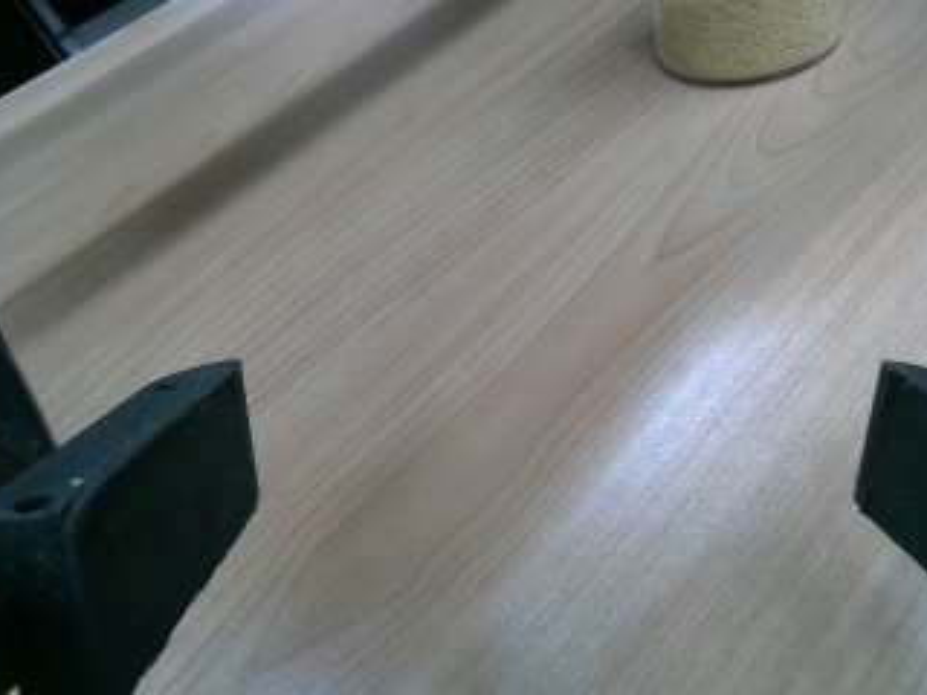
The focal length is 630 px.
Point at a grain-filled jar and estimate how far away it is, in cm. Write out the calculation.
Location: (731, 41)
Edge pixels: (656, 41), (838, 41)
Size in pixels = 838 − 656 = 182 px
Real size ≈ 5.3 cm
Depth = focal length × real size ÷ size in pixels = 630 × 5.3 ÷ 182 = 18.3 cm
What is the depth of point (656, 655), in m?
0.102
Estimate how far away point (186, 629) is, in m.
0.127
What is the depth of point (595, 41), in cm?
23.4
